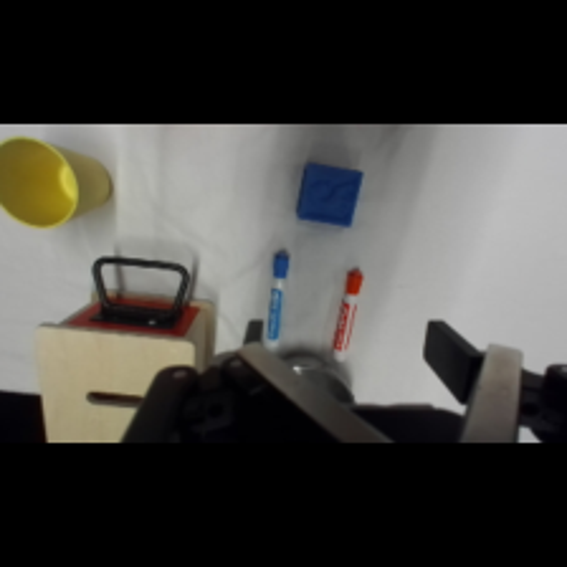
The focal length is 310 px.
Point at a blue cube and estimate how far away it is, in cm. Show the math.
Pixel: (330, 196)
Endpoints: (324, 220), (334, 168)
Apparent size = sqrt((334 - 324)**2 + (220 - 168)**2) = 53 px
Actual size ~ 5.1 cm
Depth = focal length * actual size / apparent size = 310 * 5.1 / 53 = 29.8 cm
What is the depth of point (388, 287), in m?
0.382
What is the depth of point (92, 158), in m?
0.332
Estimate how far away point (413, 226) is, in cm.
36.0
